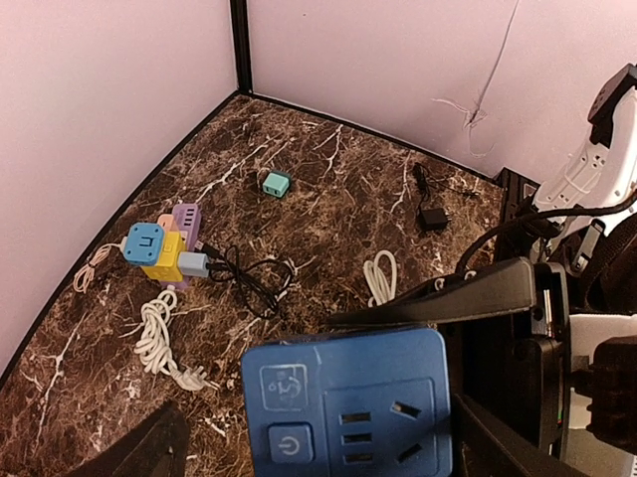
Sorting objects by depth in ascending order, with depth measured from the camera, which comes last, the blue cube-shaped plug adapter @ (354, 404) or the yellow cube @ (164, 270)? the yellow cube
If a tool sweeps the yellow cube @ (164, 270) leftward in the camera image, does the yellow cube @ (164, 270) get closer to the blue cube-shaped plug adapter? no
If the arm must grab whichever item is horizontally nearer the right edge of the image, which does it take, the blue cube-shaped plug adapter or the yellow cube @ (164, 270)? the blue cube-shaped plug adapter
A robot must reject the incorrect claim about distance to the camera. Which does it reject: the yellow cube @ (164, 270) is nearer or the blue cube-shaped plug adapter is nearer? the yellow cube is nearer
